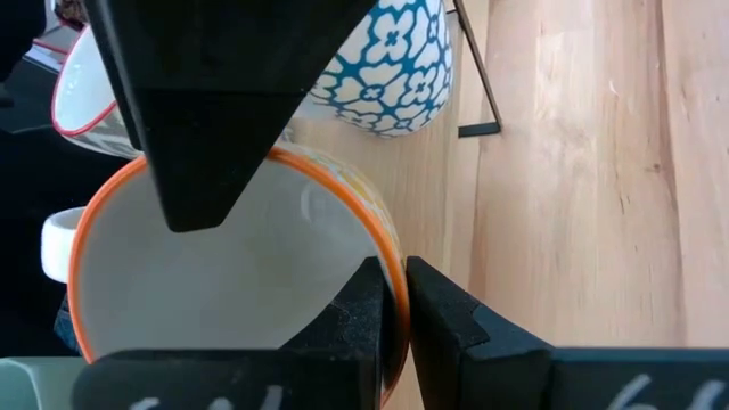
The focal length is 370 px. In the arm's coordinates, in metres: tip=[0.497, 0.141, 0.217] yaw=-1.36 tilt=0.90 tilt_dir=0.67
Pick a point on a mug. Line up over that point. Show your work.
Mug: at (223, 286)
Spot straight below the gripper: (515, 331)
Error right in the image ≈ -0.055 m
Error up in the image ≈ -0.002 m
Image right, in the arm's axes = (cos(yaw), sin(yaw)) = (cos(-1.36), sin(-1.36)) = (0.209, -0.978)
Image up, in the arm's axes = (-sin(yaw), cos(yaw)) = (0.978, 0.209)
Move = error right × image right + error up × image up = -0.055 × (0.209, -0.978) + (-0.002) × (0.978, 0.209) = (-0.013, 0.053) m
Target = tip + move = (0.497, 0.141) + (-0.013, 0.053) = (0.484, 0.194) m
Length of the move = √((-0.013)² + 0.053²) = 0.055 m
Lined up before the move (within 0.02 m)? 0.055 ≥ 0.02, so no
